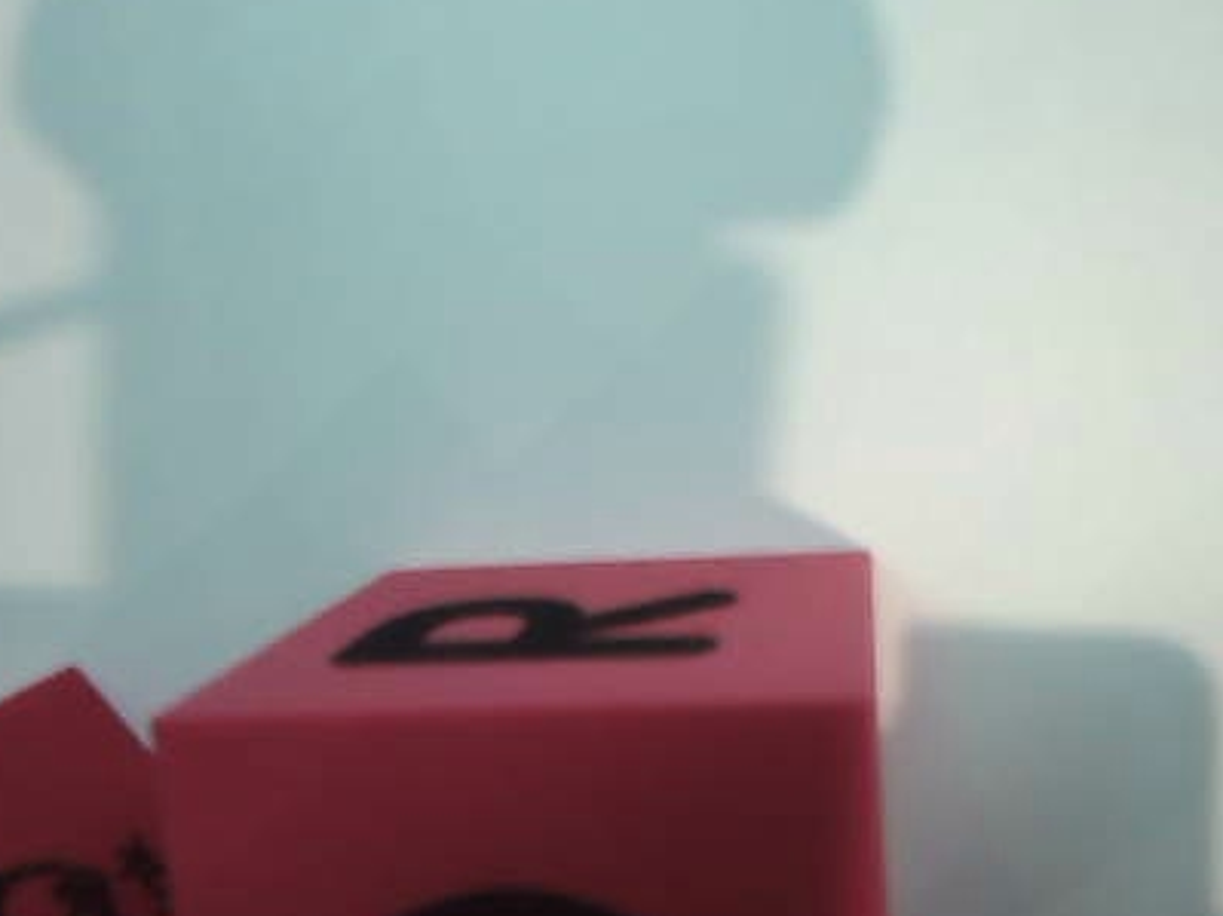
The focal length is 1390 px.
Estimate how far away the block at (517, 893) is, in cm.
9.5
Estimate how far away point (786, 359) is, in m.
0.140
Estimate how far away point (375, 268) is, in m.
0.144
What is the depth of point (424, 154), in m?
0.141
